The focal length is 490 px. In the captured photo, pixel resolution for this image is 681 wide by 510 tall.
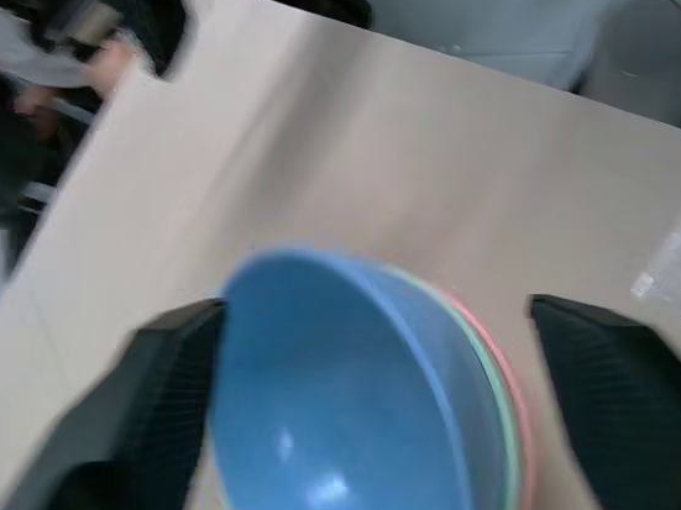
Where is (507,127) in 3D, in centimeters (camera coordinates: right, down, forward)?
(8.9, -6.8, 26.4)

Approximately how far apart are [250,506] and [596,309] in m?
0.169

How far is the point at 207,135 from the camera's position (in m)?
0.438

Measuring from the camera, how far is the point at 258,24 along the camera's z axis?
442 millimetres

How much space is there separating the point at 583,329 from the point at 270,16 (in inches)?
16.89

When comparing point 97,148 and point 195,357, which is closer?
point 195,357

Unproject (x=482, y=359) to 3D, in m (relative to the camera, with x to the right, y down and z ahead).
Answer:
(0.046, 0.034, 0.159)

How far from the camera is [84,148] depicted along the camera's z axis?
0.602 m

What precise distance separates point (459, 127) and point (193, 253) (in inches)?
9.12

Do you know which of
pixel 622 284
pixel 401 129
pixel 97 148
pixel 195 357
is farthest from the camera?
pixel 97 148

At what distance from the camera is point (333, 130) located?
0.345 metres

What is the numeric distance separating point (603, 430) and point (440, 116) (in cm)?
24.4

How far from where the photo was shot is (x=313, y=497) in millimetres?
209

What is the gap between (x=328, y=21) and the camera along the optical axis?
38.5cm

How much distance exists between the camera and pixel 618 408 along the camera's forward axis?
72 millimetres

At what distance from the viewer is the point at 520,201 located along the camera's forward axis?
24.7cm

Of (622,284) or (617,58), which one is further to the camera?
(617,58)

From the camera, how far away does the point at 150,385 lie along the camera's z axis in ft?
0.211

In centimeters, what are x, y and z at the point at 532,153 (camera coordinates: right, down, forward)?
(9.7, -5.2, 25.2)

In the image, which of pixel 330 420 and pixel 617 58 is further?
pixel 617 58

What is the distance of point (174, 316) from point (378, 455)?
0.514ft

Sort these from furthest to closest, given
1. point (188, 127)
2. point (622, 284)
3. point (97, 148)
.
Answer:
point (97, 148)
point (188, 127)
point (622, 284)
